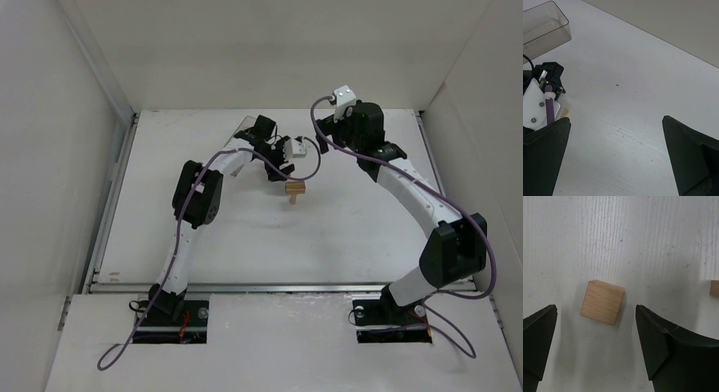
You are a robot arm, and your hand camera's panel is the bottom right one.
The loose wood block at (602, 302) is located 1.7 centimeters from the end effector's fingertips.
